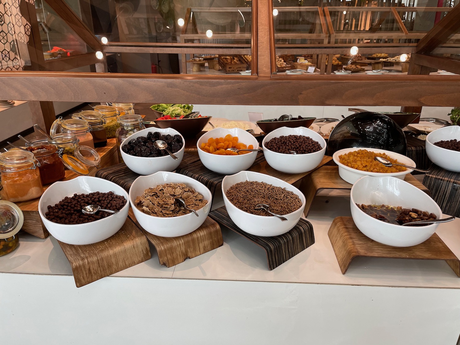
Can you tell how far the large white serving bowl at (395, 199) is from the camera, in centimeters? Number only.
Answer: 118.3
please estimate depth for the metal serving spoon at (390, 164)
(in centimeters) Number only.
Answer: 124.4
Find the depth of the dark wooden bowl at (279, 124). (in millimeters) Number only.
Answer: 1507
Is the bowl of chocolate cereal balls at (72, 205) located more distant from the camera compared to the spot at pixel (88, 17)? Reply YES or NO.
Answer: NO
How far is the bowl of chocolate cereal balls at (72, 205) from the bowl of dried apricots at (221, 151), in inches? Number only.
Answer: 18.1
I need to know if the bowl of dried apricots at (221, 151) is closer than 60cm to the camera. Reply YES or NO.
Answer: NO
